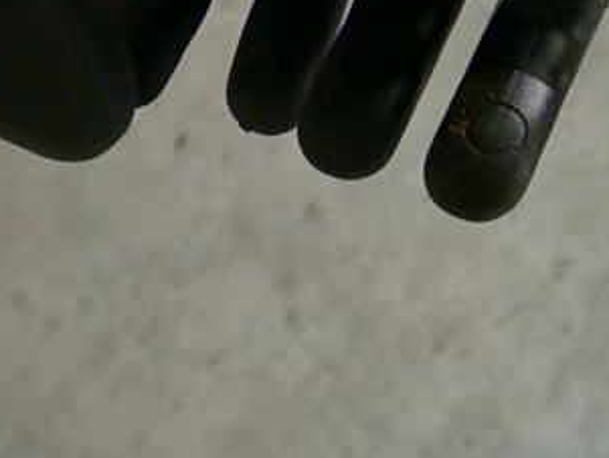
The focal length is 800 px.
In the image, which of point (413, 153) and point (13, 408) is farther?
point (413, 153)

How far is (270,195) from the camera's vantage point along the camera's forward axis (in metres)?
0.571

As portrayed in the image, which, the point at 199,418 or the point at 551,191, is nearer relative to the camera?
the point at 199,418

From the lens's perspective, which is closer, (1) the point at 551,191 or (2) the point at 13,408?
(2) the point at 13,408

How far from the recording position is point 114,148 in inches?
20.73

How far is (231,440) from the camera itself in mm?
540

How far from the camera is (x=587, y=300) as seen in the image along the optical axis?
673mm

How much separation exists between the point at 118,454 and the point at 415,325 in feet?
0.772

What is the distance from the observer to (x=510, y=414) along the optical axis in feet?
2.070

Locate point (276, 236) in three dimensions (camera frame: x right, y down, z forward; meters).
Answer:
(-0.021, 0.005, 0.569)

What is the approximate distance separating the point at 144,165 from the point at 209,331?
4.76 inches

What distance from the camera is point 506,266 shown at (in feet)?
2.116

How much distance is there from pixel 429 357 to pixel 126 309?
0.758ft

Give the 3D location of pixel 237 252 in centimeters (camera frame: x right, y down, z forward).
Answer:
(-4.7, 1.6, 55.6)

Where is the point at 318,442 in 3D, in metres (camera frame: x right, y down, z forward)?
(0.009, 0.148, 0.565)

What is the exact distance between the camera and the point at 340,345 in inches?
22.85

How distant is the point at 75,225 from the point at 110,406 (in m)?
0.119

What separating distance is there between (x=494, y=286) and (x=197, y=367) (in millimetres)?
246

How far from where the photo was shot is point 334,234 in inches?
23.15

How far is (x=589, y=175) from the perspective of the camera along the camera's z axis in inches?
27.12

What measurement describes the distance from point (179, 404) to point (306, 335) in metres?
0.103
